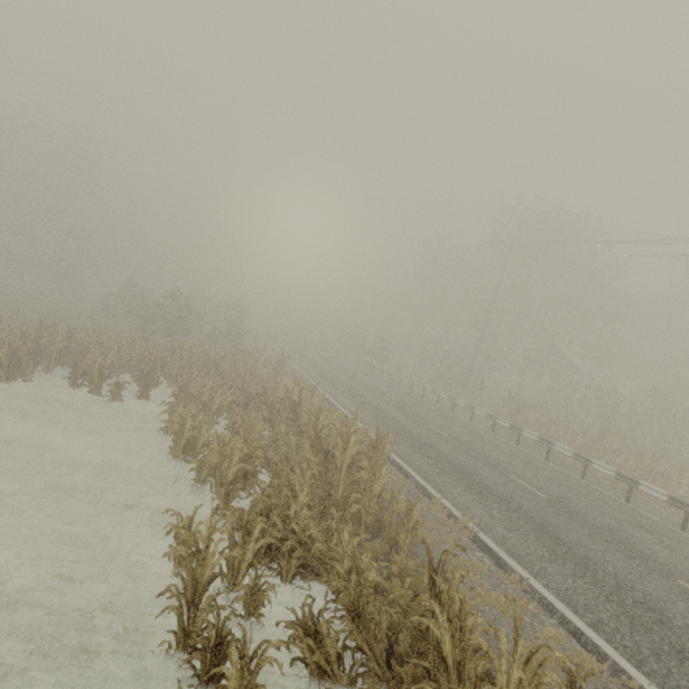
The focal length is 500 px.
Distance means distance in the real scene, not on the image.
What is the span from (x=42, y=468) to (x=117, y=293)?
31.8m

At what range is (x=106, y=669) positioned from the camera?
6.32 metres

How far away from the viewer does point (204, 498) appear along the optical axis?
476 inches

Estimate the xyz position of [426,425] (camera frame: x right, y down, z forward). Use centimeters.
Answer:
(350, 351, 2166)

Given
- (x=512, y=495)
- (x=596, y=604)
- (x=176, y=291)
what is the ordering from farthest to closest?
(x=176, y=291), (x=512, y=495), (x=596, y=604)

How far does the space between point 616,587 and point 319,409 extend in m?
7.42

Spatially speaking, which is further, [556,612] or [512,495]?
[512,495]

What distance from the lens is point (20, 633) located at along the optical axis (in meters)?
6.56

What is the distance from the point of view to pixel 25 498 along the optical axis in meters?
10.2

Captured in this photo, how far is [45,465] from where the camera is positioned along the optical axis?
1195cm

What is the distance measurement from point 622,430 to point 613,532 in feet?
55.6

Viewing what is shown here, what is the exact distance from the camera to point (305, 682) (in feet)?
22.6

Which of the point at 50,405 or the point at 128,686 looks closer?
the point at 128,686

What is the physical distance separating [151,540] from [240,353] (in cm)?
1620

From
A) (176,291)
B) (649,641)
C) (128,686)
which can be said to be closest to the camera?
(128,686)

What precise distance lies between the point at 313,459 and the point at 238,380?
965 cm

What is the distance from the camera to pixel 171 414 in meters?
13.1

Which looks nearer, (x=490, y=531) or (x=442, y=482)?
(x=490, y=531)

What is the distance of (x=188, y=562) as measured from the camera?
23.1 feet
